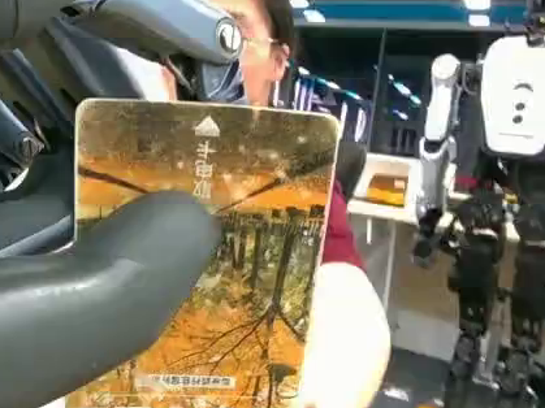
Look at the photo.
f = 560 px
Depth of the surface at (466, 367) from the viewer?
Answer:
2.09 metres.
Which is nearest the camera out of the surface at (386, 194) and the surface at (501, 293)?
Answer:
The surface at (501, 293).
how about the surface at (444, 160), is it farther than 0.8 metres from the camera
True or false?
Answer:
True.
